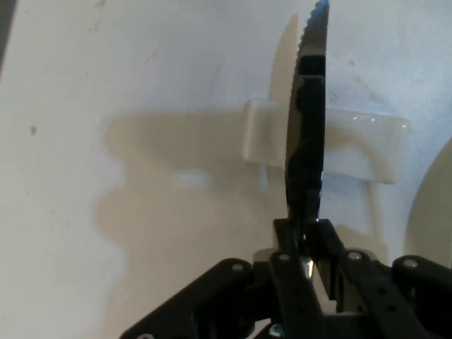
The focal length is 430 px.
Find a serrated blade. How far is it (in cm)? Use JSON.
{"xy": [306, 109], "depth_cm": 15.3}
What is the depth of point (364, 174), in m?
0.199
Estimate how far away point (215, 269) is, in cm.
13.4
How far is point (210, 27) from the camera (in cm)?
21.6
